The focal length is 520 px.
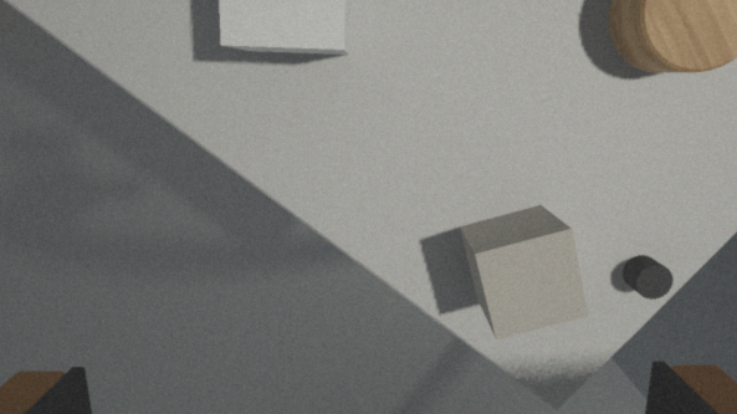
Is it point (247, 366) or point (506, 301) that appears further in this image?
point (247, 366)

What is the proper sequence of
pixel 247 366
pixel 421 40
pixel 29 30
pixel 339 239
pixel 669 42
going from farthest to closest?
pixel 247 366 > pixel 29 30 > pixel 339 239 > pixel 421 40 > pixel 669 42

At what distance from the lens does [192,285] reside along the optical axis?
1.301 m

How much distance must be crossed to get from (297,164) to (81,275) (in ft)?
4.005

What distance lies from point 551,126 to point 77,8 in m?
0.260

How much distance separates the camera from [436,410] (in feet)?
4.534

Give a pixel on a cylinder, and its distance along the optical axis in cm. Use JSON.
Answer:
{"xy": [685, 25], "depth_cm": 23.9}

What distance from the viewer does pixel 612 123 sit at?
0.287 m

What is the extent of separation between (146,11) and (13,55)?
3.754 feet

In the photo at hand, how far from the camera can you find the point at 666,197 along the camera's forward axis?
296mm

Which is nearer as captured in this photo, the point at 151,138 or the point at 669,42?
the point at 669,42

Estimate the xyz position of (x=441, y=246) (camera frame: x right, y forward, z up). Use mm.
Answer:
(43, 305, -23)

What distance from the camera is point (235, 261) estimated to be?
128.5 cm

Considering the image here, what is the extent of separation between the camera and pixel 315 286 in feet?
4.260

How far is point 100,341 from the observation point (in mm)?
1341

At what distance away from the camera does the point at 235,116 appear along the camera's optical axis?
28.8 centimetres

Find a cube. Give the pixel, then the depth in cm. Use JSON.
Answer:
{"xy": [525, 271], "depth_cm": 25.7}

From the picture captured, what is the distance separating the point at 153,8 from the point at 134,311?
1205mm

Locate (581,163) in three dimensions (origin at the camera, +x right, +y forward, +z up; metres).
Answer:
(0.120, 0.292, 0.025)

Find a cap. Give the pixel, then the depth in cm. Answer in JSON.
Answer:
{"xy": [648, 276], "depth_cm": 29.0}

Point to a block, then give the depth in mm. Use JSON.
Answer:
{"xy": [286, 19], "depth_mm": 225}
